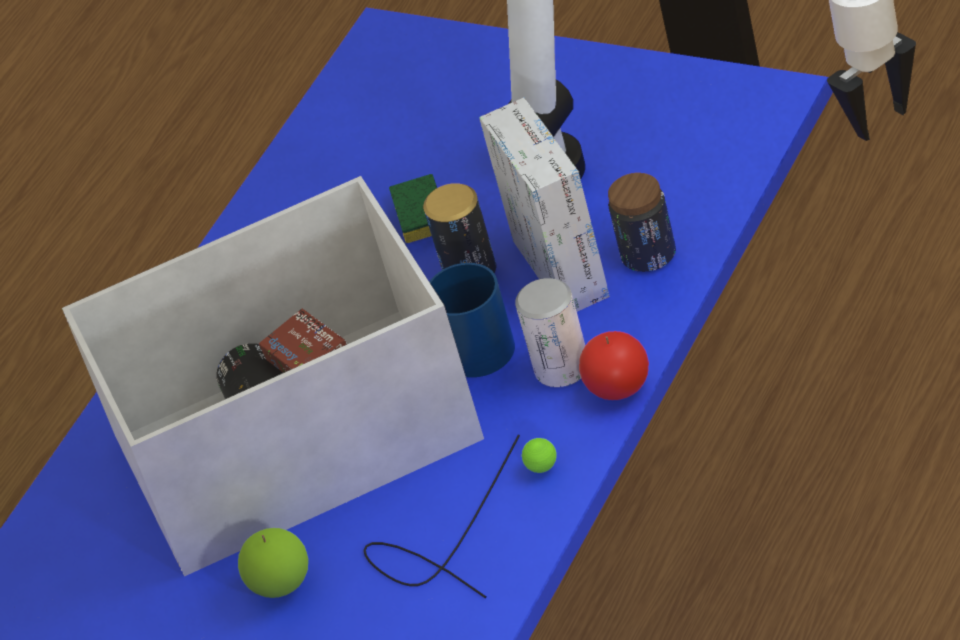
How far is the sponge seen at column 413, row 206 from pixel column 339, row 256 in metres? Number only. -> 0.22
what depth is the mug seen at column 475, row 317 at
Report lengths in metres. Number only. -> 3.76
I need the actual distance from the mug seen at column 475, row 317 to the jar seen at column 641, row 222, not the on-screen one. Report lengths in metres. Number only. -> 0.24
Measure the straight-line distance from the box seen at column 299, row 342 to pixel column 396, row 241. Report lengths in metres. Number only. -> 0.18
1.8m: is the sponge seen at column 413, row 206 farther than that from the camera? Yes or no? -> Yes.
